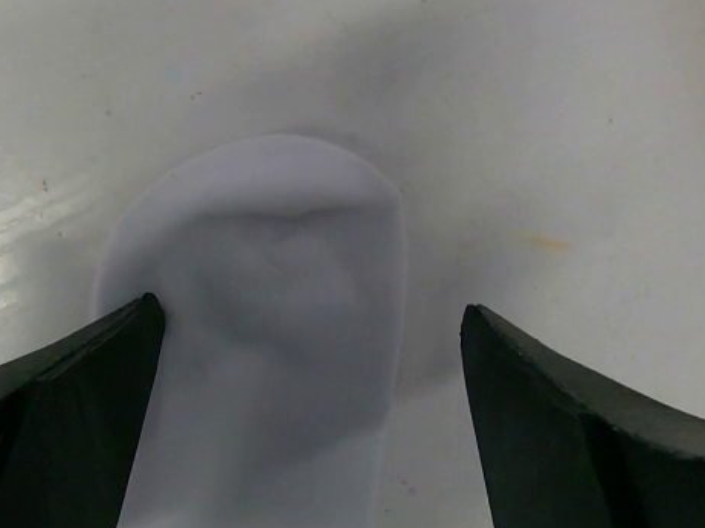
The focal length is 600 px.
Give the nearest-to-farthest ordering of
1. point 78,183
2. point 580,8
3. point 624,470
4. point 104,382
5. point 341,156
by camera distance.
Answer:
point 624,470, point 104,382, point 78,183, point 341,156, point 580,8

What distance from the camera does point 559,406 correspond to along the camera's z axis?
8.8cm

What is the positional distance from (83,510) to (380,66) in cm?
12.9

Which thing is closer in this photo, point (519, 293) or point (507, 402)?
point (507, 402)

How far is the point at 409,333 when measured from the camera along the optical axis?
6.94 inches

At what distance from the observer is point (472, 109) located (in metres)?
0.176

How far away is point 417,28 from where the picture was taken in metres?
0.169

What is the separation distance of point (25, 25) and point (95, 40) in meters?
0.016

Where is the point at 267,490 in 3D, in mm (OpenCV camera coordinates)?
(-24, 63, 167)

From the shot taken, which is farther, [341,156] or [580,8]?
[580,8]

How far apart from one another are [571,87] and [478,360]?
3.91 inches

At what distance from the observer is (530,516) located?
10.1 centimetres

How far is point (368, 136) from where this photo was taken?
167 millimetres

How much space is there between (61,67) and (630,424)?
0.141 meters

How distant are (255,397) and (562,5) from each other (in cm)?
14.9

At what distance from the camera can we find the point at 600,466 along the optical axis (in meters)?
0.075

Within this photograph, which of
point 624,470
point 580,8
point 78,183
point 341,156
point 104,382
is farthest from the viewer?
point 580,8

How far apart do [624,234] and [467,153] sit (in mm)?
63

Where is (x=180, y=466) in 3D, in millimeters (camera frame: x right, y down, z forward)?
(-46, 54, 158)

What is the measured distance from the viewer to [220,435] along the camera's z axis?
0.529 feet

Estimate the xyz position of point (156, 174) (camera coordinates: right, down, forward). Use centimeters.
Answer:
(-5.0, -2.3, 15.0)

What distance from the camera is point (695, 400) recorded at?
0.699 ft
